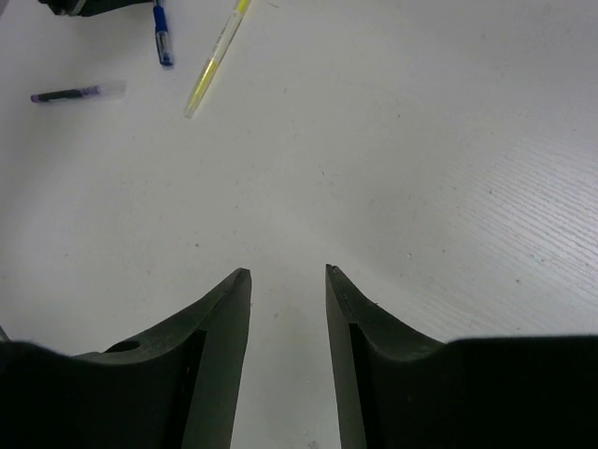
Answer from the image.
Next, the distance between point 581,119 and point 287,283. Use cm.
My estimate is 21.6 cm.
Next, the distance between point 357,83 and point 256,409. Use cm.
My estimate is 25.5 cm.
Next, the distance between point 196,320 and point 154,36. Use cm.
My estimate is 37.0 cm.
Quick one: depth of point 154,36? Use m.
Maybe 0.367 m.
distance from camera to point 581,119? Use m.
It's 0.218 m away.
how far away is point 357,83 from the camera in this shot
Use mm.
About 277 mm.
